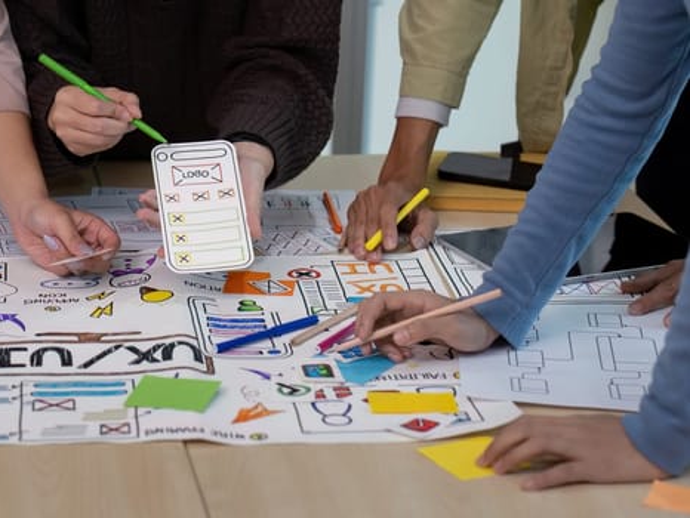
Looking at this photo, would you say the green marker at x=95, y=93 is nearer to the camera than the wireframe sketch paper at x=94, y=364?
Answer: nope
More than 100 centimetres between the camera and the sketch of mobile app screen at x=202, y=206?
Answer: yep
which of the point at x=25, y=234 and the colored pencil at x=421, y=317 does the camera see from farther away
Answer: the point at x=25, y=234
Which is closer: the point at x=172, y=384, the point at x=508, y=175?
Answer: the point at x=172, y=384
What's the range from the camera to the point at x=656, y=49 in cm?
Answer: ~166 centimetres
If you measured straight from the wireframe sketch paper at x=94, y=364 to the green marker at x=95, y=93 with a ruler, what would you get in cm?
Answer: ~37 centimetres
